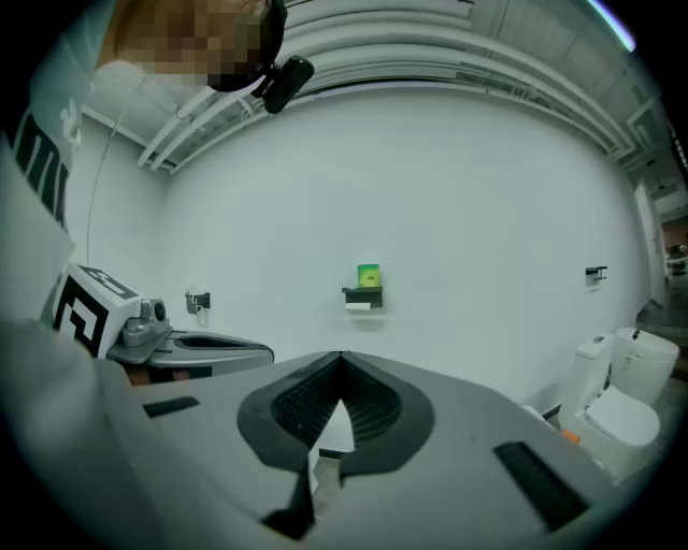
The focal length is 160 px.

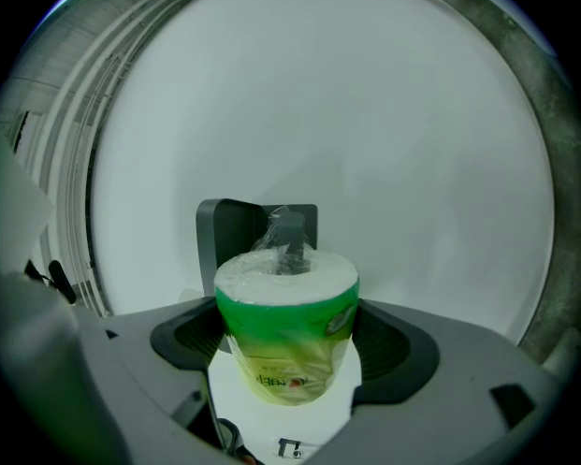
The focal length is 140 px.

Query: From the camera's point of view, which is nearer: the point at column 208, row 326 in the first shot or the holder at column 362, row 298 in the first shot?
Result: the holder at column 362, row 298 in the first shot
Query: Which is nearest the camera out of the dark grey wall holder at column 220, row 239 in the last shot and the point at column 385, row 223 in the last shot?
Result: the dark grey wall holder at column 220, row 239 in the last shot
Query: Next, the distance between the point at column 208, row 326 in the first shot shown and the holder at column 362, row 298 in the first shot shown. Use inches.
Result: 43.6 in
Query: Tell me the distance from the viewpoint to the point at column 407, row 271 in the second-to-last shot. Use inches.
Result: 28.5 in
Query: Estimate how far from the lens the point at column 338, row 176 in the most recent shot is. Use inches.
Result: 6.7 in
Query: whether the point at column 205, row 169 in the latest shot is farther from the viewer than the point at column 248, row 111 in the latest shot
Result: yes
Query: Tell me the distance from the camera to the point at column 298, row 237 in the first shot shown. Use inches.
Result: 33.5 in
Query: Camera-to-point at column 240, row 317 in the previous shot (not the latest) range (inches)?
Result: 34.5 in
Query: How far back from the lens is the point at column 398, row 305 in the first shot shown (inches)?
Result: 28.2 in
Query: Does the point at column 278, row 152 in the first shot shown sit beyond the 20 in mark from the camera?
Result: yes
